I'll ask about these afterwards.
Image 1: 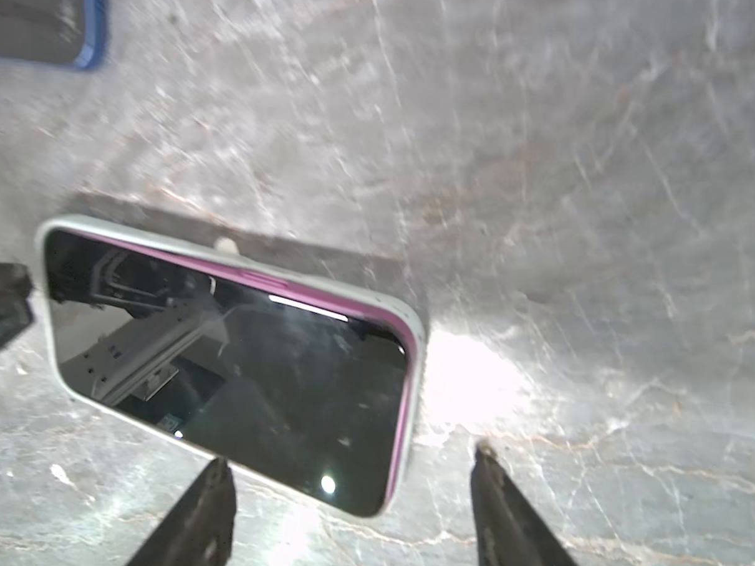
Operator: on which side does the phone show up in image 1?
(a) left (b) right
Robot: a
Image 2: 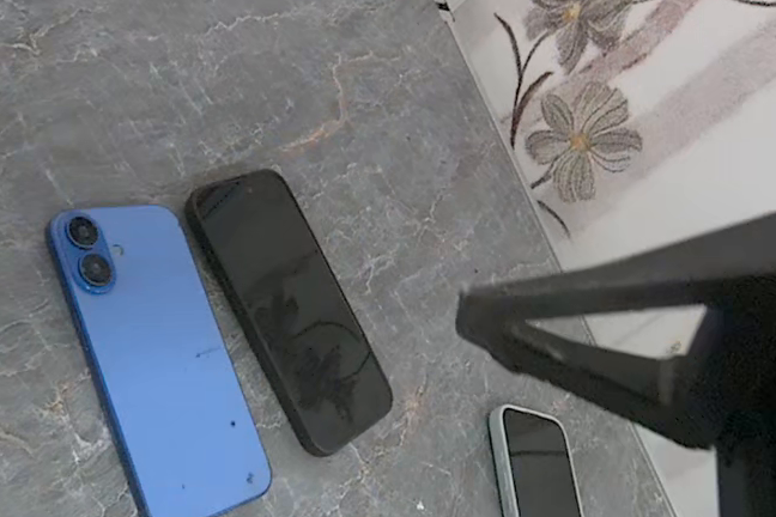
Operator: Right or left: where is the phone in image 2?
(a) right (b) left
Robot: b
